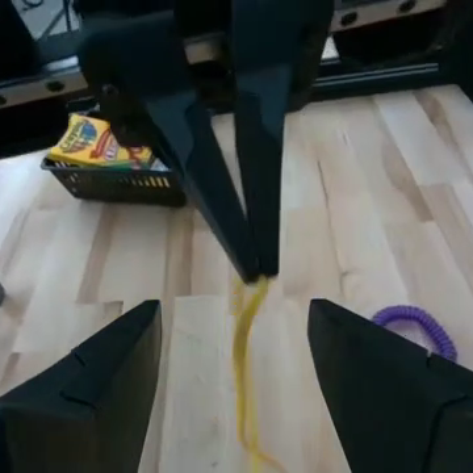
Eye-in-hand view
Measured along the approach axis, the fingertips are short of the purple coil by 6.4 inches.
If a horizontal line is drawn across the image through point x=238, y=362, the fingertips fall above it.
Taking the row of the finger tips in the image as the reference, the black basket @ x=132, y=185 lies above it.
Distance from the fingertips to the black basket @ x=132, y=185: 12.7 inches.
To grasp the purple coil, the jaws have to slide right.
